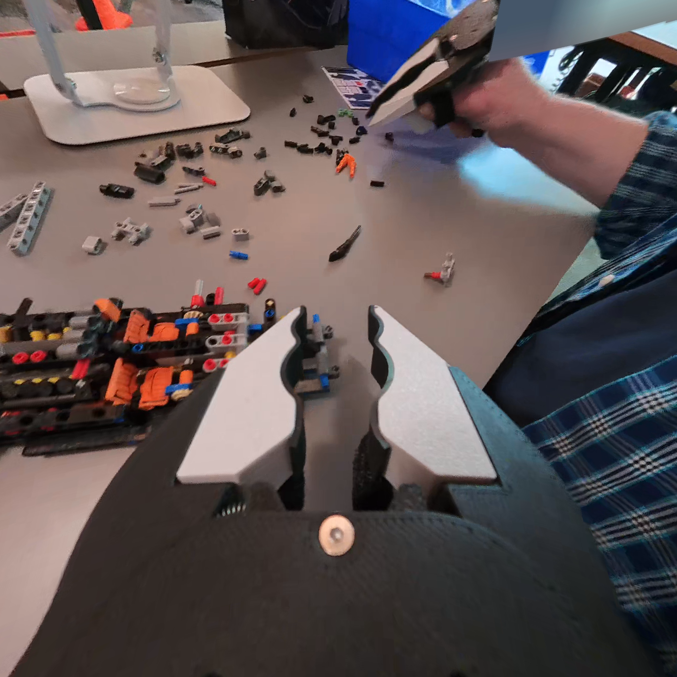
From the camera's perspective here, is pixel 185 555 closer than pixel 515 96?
Yes

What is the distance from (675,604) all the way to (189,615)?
7.71 inches

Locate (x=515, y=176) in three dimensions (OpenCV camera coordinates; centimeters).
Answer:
(24.9, -22.7, 39.9)

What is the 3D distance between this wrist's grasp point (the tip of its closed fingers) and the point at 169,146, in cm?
31.1

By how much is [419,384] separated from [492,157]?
0.480 meters

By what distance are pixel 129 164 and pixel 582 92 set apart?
2.976 m

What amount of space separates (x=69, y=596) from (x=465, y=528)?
0.066m

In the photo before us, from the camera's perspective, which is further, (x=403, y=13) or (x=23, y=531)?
(x=403, y=13)

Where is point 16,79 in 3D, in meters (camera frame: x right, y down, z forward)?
(-0.392, -0.314, 0.345)

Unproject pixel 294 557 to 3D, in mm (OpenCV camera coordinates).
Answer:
(-7, 36, 46)

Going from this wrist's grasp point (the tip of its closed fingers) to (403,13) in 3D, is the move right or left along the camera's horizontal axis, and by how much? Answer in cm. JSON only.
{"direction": "right", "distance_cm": 9.5}

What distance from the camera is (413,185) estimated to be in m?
0.352

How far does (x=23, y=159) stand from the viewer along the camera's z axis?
278 millimetres

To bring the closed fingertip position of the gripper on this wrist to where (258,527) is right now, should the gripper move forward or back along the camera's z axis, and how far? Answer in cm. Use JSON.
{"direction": "back", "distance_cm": 10.2}

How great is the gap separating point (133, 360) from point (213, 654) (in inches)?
6.42

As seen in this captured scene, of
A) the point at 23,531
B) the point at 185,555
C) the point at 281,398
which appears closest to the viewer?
the point at 185,555

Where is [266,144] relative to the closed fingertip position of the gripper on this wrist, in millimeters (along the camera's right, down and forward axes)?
(-90, -226, 201)

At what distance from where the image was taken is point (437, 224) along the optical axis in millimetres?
320

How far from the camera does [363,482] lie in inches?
6.83

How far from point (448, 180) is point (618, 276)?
229 mm

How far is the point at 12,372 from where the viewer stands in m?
0.153

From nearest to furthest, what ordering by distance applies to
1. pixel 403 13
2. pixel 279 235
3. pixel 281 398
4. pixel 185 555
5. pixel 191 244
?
pixel 185 555, pixel 281 398, pixel 191 244, pixel 279 235, pixel 403 13

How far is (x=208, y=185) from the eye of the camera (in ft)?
0.977

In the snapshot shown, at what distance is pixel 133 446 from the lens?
6.63 inches

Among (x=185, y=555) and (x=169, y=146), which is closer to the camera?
(x=185, y=555)

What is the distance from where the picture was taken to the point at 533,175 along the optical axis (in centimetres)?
40.8

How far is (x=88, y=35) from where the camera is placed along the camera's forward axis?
434mm
